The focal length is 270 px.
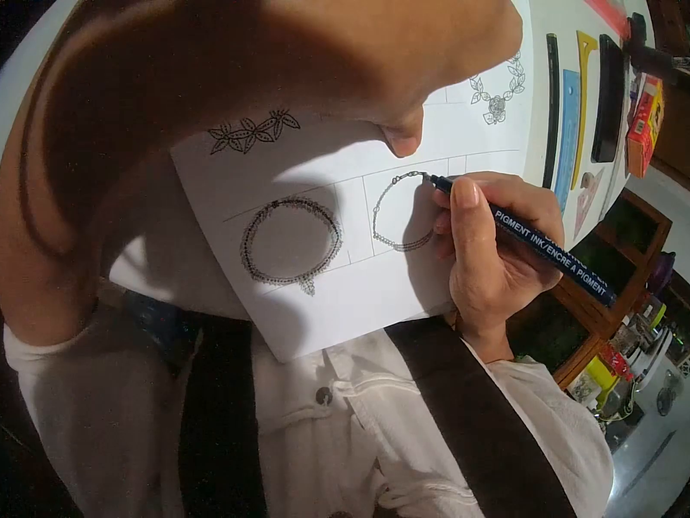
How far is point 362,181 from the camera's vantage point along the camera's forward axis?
14.1cm

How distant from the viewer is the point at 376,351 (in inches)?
8.84

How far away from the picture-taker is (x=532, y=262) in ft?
0.40

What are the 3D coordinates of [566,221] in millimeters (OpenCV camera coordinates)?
(262, -45, 233)

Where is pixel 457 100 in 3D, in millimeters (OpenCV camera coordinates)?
(65, -93, 125)

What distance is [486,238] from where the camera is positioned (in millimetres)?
123

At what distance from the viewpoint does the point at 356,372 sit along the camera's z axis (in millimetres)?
200

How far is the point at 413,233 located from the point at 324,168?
0.248 feet

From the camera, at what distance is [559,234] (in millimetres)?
104

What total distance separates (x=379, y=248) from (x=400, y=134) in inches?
2.97

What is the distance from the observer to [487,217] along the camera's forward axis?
0.12m

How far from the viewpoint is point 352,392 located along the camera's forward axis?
0.18 metres

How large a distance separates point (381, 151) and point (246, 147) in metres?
0.07

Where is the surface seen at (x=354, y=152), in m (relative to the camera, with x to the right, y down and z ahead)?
(0.004, -0.055, 0.129)

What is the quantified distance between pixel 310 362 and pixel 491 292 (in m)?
0.15

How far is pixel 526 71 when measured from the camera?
113 millimetres
